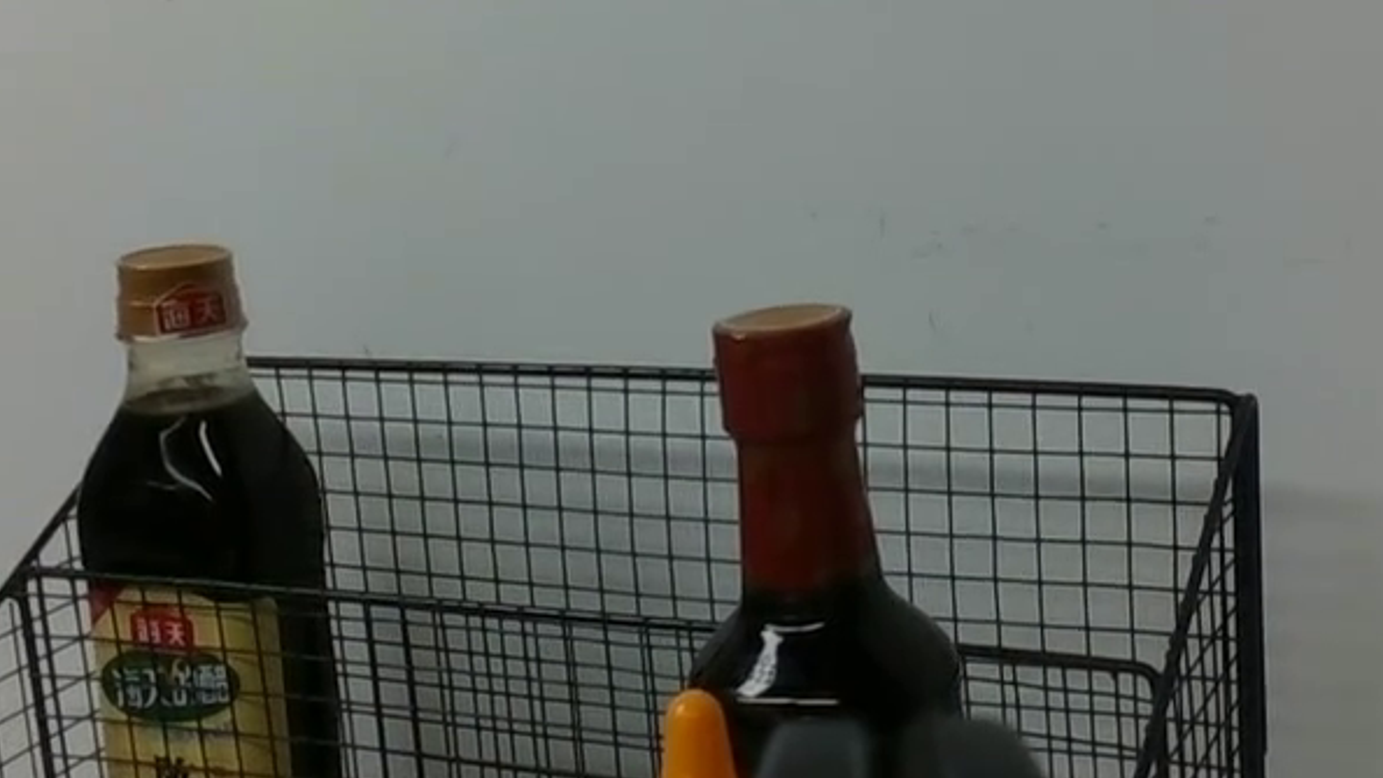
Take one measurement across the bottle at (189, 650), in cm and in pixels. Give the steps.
True span ≈ 6.7 cm
Opposite edges: (97, 661), (328, 635)
Span in the image = √((328 − 97)² + (661 − 635)²) = 232 px
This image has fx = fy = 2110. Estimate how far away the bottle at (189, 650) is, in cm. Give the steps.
Distance from the camera = focal length × true span / span in the image = 2110 × 6.7 / 232 = 60.9 cm
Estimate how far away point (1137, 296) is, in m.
0.606
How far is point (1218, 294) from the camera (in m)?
0.597
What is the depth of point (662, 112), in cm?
64.9
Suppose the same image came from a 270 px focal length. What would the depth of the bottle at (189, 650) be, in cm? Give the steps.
Distance from the camera = focal length × true span / span in the image = 270 × 6.7 / 232 = 7.8 cm
